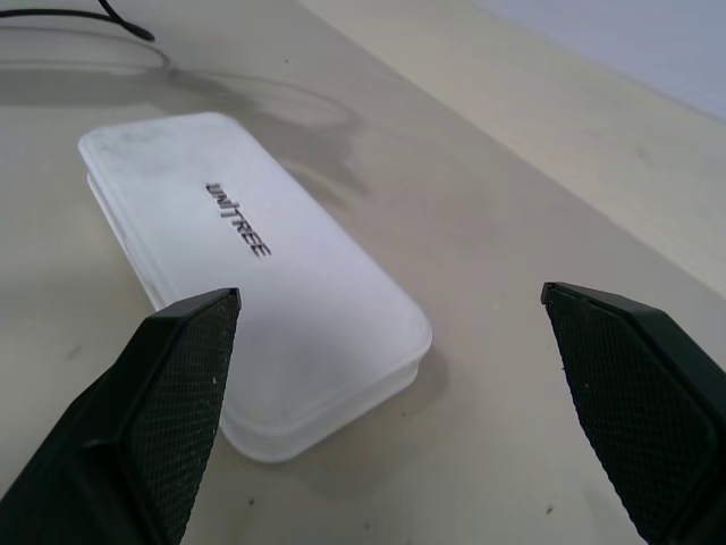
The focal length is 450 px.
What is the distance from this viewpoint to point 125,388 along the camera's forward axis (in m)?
0.060

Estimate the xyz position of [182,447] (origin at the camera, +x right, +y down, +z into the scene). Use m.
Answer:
(-0.027, 0.027, 0.069)

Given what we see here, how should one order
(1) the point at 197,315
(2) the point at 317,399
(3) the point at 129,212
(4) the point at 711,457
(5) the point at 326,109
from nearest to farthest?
(4) the point at 711,457 < (1) the point at 197,315 < (2) the point at 317,399 < (3) the point at 129,212 < (5) the point at 326,109

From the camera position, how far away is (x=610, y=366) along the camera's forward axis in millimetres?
76

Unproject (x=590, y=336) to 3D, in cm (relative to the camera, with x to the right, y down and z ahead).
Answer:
(4.4, 1.2, 8.3)

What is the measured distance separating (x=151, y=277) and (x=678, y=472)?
0.166 m

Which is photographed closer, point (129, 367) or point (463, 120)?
point (129, 367)

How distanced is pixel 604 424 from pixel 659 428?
0.046 feet

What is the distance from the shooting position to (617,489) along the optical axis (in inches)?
2.93

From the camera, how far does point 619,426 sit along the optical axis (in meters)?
0.074

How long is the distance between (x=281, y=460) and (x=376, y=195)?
0.179 m

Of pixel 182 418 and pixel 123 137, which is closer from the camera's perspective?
pixel 182 418

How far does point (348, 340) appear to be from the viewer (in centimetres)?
15.6

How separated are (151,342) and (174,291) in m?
0.096

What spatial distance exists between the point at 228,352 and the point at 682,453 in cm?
8.1

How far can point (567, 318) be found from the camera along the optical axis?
91 millimetres

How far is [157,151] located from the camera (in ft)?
0.730

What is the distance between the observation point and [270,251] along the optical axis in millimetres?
184

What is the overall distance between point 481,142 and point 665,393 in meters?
0.345

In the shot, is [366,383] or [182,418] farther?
[366,383]

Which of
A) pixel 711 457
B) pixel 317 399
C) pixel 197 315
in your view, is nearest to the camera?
pixel 711 457

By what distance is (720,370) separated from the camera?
6.3cm

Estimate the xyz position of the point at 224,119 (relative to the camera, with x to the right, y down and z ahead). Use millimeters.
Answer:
(-76, -87, 256)
